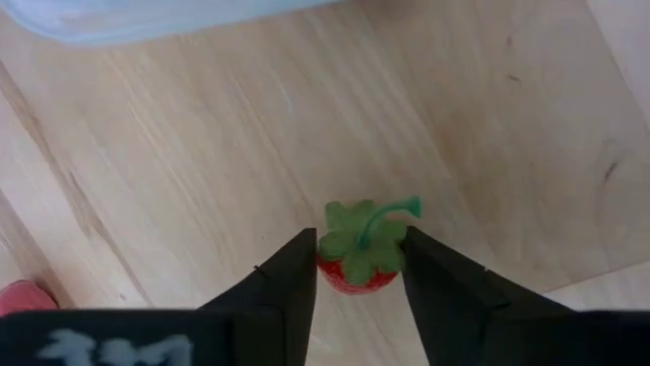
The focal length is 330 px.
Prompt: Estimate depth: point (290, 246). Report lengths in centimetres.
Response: That's 8.9 centimetres.

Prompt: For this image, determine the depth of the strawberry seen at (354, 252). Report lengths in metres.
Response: Roughly 0.095 metres.

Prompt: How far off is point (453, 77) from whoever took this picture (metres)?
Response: 0.089 metres or so.

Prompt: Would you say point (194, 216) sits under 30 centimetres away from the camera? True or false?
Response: True.

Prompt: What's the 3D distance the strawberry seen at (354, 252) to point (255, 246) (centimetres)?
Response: They're about 4.4 centimetres apart.

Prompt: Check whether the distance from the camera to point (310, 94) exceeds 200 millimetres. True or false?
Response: False.

